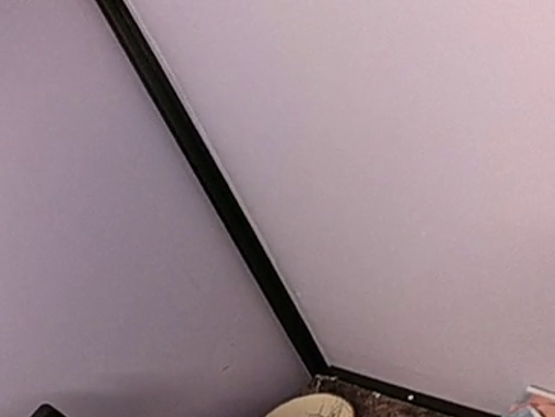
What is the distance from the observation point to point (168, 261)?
2.712 feet

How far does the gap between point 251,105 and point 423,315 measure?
371 mm

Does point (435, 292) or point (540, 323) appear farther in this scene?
point (435, 292)

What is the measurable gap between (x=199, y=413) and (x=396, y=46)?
2.185 ft

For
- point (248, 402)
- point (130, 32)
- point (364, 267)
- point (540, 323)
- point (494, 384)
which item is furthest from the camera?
point (248, 402)

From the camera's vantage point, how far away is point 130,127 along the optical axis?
2.627 feet

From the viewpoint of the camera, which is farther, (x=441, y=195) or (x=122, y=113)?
(x=122, y=113)

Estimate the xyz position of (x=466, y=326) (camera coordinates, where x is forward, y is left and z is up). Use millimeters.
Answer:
(626, -243, -146)

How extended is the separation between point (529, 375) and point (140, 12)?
29.89 inches

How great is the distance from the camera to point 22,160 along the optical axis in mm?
698

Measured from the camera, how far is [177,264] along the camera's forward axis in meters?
0.835

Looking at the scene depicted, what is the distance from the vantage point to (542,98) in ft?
1.338

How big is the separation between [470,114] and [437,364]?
39.7 centimetres

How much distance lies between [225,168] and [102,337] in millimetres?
334

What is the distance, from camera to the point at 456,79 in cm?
46.4

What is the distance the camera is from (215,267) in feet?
2.872

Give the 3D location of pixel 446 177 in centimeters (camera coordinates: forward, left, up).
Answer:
(53.7, -17.9, 3.5)

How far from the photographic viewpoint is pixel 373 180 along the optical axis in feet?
2.040

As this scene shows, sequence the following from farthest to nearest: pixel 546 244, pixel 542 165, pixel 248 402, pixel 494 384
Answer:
pixel 248 402 > pixel 494 384 > pixel 546 244 > pixel 542 165

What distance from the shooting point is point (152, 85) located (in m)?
0.805

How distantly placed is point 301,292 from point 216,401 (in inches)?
9.49

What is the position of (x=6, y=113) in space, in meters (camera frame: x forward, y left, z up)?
(0.686, 0.393, 0.147)

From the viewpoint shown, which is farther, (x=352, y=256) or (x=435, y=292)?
(x=352, y=256)
